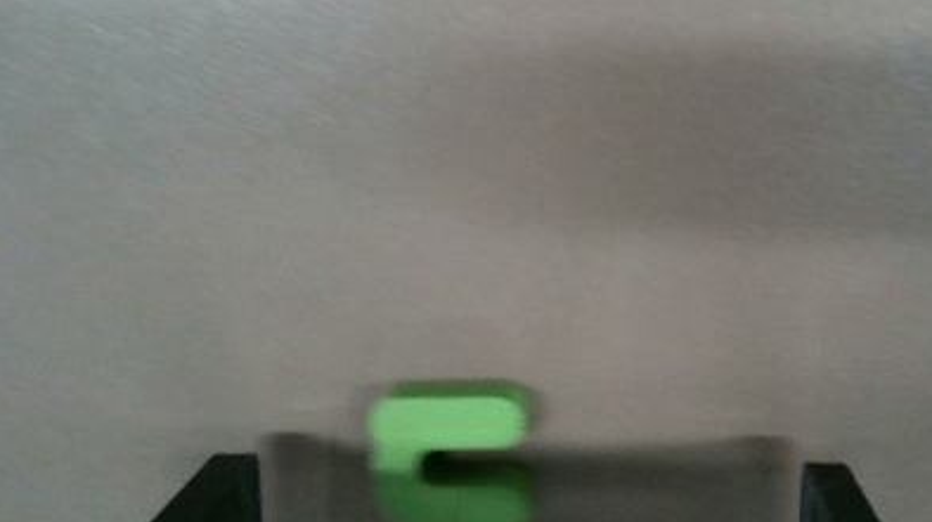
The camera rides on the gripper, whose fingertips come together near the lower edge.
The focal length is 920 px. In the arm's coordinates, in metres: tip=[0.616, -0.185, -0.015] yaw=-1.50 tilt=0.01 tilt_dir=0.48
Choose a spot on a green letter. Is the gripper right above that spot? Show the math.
Green letter: at (452, 421)
Spot straight below the gripper: (531, 504)
Error right in the picture ≈ -0.012 m
Error up in the picture ≈ 0.021 m
Picture right, in the arm's axes = (cos(yaw), sin(yaw)) = (cos(-1.50), sin(-1.50)) = (0.071, -0.997)
Picture up, in the arm's axes = (-sin(yaw), cos(yaw)) = (0.997, 0.071)
Move = error right * picture right + error up * picture up = -0.012 * (0.071, -0.997) + 0.021 * (0.997, 0.071) = (0.020, 0.013) m
Goal = tip + move = (0.616, -0.185) + (0.020, 0.013) = (0.636, -0.172) m
Length of the move = sqrt(0.020^2 + 0.013^2) = 0.024 m
Lined up (within 0.02 m)? 0.024 >= 0.02, so no
